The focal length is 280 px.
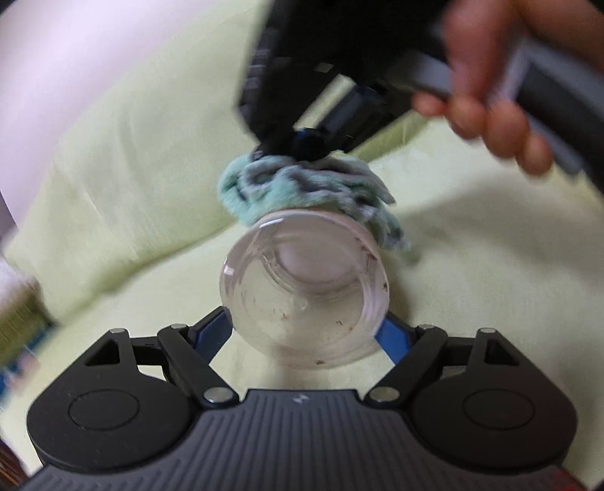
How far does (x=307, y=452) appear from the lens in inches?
1.78

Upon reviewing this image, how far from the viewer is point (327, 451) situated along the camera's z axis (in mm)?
45

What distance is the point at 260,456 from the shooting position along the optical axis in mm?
44

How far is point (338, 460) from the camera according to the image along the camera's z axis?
0.140 feet

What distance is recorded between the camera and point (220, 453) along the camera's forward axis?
0.043 metres

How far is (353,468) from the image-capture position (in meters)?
0.041

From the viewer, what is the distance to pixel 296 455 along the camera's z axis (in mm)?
44
